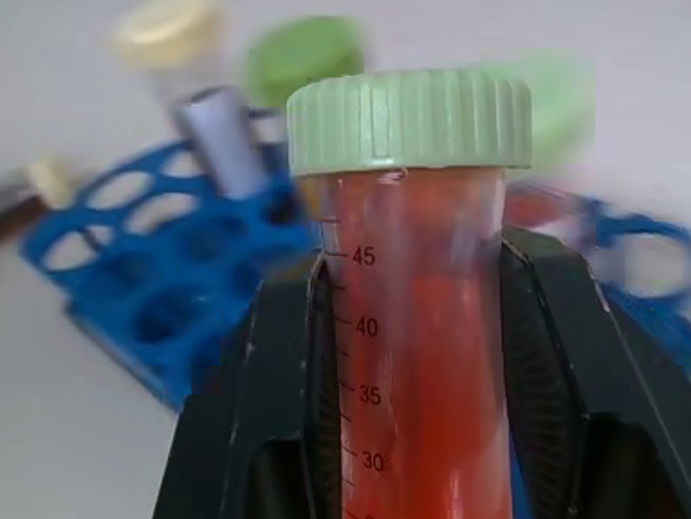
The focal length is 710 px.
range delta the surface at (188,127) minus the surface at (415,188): 0.168 metres
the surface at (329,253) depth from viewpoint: 0.105 metres
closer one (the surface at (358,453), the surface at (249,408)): the surface at (249,408)
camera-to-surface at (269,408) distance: 0.070 metres
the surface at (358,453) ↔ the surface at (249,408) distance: 0.041 metres
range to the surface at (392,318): 0.100 metres
